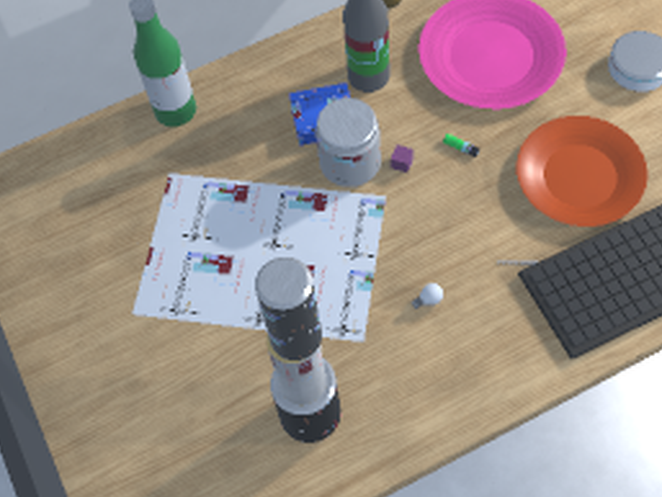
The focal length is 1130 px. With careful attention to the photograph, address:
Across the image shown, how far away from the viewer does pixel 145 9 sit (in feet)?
4.531

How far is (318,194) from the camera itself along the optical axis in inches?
59.56

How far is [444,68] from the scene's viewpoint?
5.194 ft

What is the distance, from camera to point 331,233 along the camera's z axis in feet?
4.872

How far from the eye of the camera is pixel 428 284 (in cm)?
141.7

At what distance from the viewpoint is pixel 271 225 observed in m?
1.496

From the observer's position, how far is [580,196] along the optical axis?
4.861 ft

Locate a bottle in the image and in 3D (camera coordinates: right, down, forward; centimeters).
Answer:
(160, 65), at (-21.8, -23.6, 145.3)
